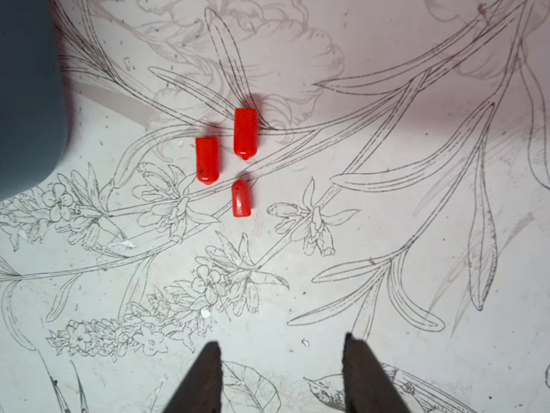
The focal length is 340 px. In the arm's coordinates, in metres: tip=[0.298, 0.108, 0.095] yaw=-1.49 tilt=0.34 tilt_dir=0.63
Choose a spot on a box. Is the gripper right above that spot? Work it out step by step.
Box: pixel (5, 25)
Going straight down, the gripper lands at: (317, 238)
Error right in the picture ≈ -0.132 m
Error up in the picture ≈ 0.096 m
Picture right, in the arm's axes = (cos(yaw), sin(yaw)) = (cos(-1.49), sin(-1.49)) = (0.081, -0.997)
Picture up, in the arm's axes = (-sin(yaw), cos(yaw)) = (0.997, 0.081)
Move = error right × picture right + error up × picture up = -0.132 × (0.081, -0.997) + 0.096 × (0.997, 0.081) = (0.085, 0.139) m
Goal = tip + move = (0.298, 0.108) + (0.085, 0.139) = (0.383, 0.247) m
Length of the move = √(0.085² + 0.139²) = 0.163 m
Lined up (within 0.02 m)? 0.163 ≥ 0.02, so no
